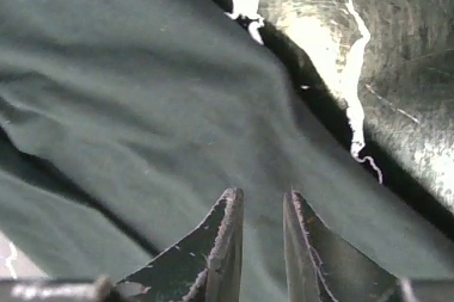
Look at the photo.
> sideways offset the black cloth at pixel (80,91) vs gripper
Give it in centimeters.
Left 9.4 centimeters
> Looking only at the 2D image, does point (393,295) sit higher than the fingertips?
No
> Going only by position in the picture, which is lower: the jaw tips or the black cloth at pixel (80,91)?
The jaw tips
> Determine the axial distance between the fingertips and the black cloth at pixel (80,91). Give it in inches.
3.6 inches
